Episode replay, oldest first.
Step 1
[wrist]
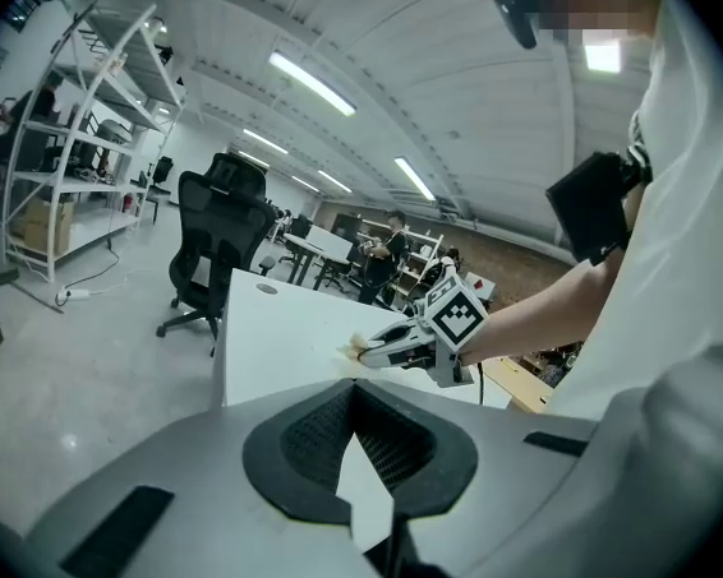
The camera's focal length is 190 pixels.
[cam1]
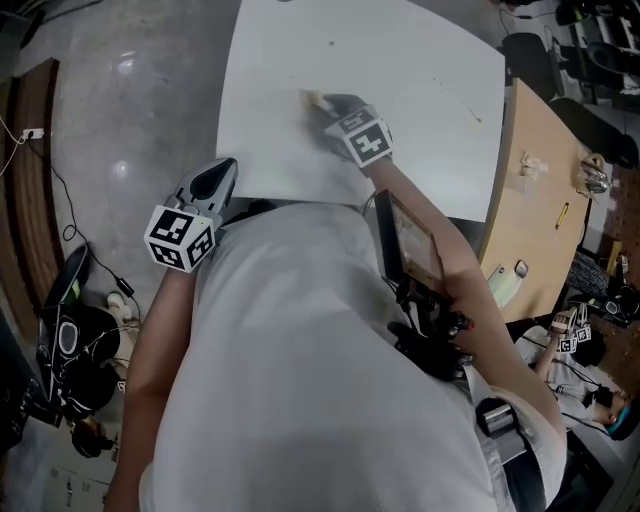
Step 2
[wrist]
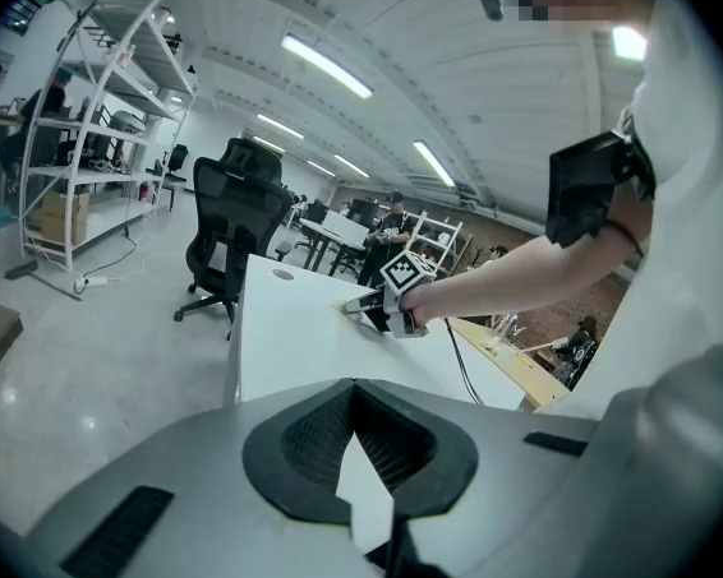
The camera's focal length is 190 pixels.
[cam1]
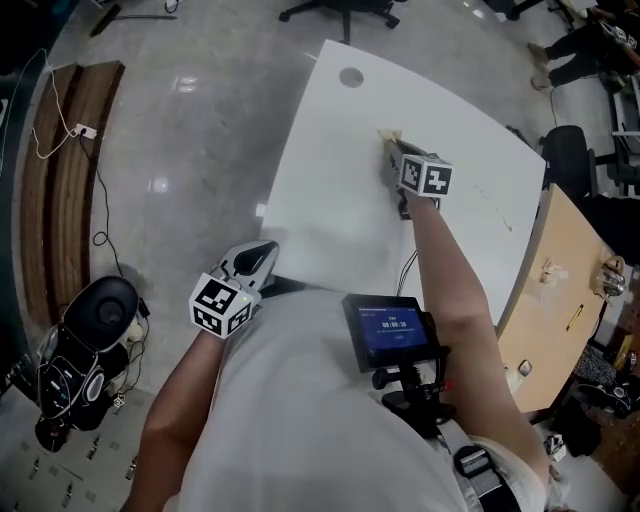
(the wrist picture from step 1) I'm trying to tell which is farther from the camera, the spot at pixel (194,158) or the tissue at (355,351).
The spot at pixel (194,158) is the farther one.

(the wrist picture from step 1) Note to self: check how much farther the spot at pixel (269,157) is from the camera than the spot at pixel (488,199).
That's about 1.55 m.

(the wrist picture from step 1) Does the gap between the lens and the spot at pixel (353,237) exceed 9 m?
no

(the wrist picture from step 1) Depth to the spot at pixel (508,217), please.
Close to 3.20 m.

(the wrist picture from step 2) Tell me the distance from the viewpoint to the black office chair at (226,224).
About 0.79 m from the camera.

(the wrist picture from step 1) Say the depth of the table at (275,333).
Looks like 0.31 m.

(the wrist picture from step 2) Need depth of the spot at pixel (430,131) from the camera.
Somewhere near 2.48 m.

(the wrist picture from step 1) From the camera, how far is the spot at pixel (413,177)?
Looks like 2.99 m.

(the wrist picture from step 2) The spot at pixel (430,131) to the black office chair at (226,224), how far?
3.29 m

